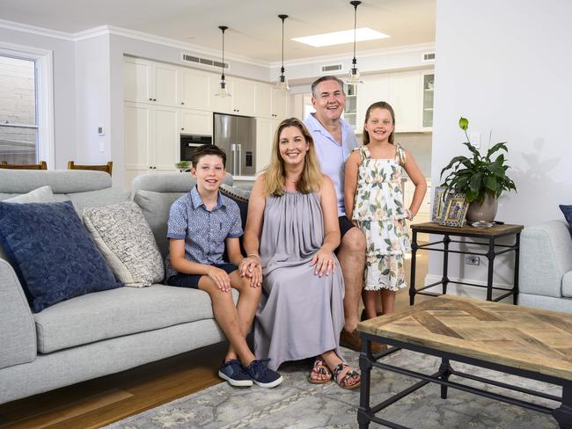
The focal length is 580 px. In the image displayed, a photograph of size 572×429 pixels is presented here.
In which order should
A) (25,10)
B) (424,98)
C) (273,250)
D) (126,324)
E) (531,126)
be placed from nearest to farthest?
(126,324) → (273,250) → (531,126) → (25,10) → (424,98)

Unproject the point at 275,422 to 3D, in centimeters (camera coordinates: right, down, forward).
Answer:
(-4, 75, 207)

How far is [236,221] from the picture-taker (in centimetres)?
280

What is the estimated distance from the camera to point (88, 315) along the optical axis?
2.10 metres

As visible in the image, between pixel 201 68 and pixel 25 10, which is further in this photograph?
pixel 201 68

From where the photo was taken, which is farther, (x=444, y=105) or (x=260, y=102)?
(x=260, y=102)

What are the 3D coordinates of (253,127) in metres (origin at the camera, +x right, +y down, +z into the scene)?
(-0.49, -1.33, 8.84)

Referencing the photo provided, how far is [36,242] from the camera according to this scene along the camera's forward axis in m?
2.18

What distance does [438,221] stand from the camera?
150 inches

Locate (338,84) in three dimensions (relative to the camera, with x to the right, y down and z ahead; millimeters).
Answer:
(289, -717, 3189)

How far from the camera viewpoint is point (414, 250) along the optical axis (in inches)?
151

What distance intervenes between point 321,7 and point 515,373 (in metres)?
5.03

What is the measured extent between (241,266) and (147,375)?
652mm

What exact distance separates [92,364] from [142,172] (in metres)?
5.55

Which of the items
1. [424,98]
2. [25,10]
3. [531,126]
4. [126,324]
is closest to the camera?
[126,324]

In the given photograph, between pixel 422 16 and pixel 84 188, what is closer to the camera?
pixel 84 188

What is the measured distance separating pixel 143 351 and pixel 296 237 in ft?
2.94

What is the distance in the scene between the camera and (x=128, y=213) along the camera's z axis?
2742 millimetres

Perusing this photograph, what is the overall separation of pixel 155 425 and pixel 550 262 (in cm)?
224

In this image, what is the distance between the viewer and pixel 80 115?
732cm

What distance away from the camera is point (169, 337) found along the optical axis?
94.3 inches

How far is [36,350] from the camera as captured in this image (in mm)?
1975

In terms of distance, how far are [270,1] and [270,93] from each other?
3.47m
